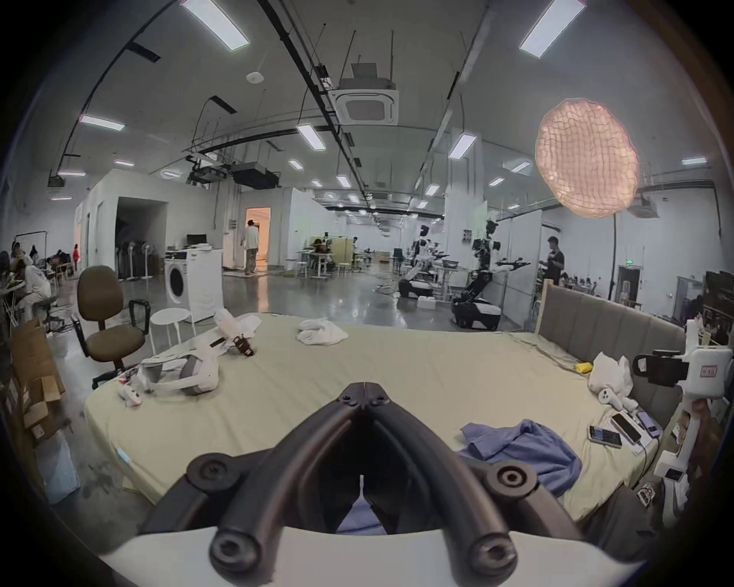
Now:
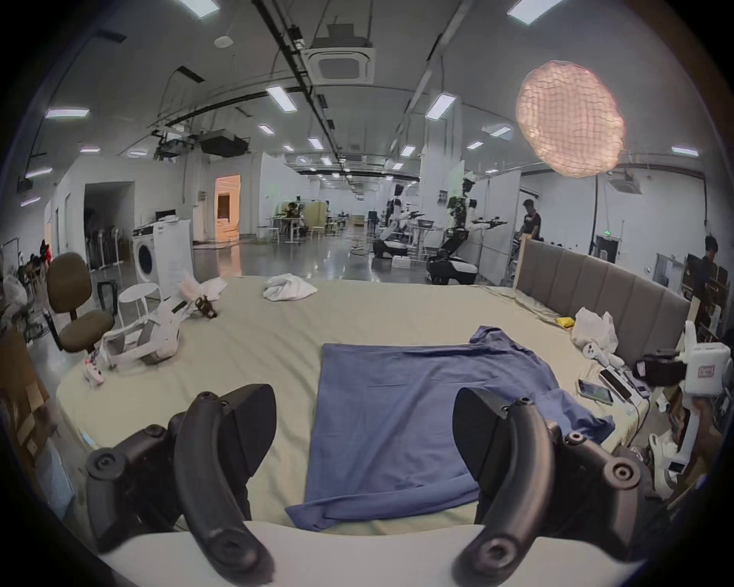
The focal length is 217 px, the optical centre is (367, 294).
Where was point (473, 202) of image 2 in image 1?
[496, 244]
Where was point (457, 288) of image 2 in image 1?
[481, 336]
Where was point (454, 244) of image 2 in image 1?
[479, 286]
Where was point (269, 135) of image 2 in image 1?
[299, 170]
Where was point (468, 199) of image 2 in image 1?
[492, 241]
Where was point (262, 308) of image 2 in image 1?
[297, 352]
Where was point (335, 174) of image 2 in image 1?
[362, 211]
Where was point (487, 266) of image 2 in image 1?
[511, 307]
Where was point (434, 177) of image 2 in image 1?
[458, 217]
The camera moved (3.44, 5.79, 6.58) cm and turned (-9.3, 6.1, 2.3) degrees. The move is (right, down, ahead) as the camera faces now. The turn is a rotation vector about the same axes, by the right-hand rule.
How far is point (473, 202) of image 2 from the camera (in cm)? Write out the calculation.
Match in image 1: (496, 244)
Lens distortion: too large to triangulate
Estimated depth ≈ 239.8 cm
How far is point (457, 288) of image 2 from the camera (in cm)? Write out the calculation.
Match in image 1: (481, 336)
Lens distortion: too large to triangulate
Estimated depth ≈ 117.9 cm
